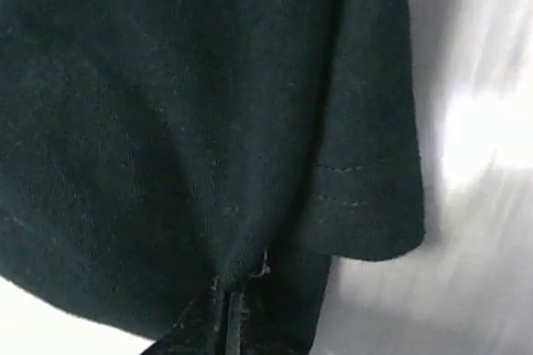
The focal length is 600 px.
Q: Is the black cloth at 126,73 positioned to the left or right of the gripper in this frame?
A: The black cloth at 126,73? left.
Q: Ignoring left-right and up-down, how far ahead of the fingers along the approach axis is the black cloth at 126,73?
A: Around 3.4 cm to go.
